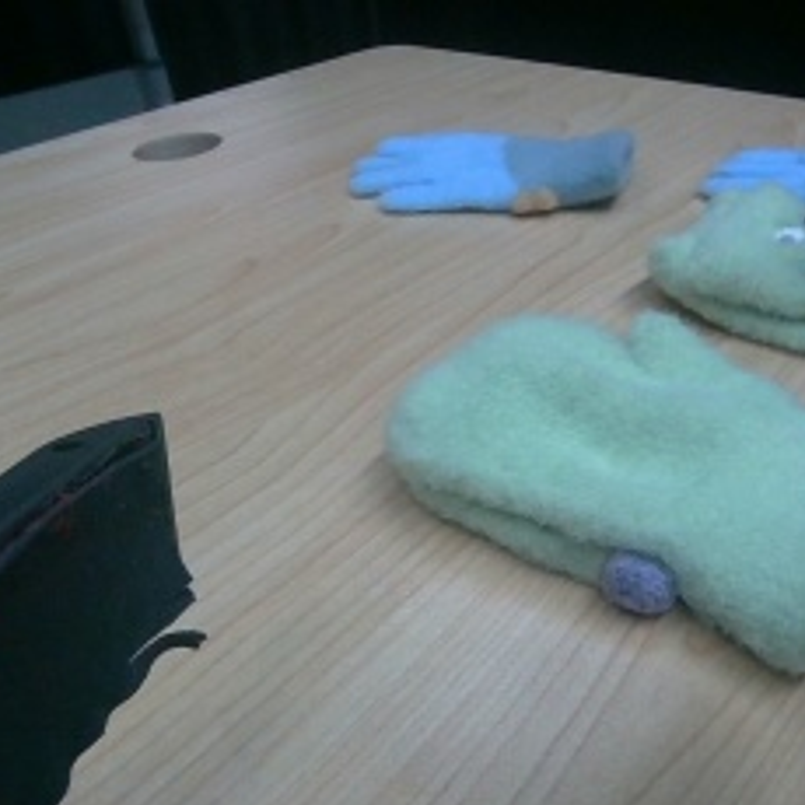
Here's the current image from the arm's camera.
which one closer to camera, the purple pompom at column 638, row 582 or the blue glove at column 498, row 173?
purple pompom
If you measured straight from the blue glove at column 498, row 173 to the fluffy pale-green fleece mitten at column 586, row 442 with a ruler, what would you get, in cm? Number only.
20.2
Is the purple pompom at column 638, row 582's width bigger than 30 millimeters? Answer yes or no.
no
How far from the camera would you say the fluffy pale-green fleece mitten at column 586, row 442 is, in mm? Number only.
172
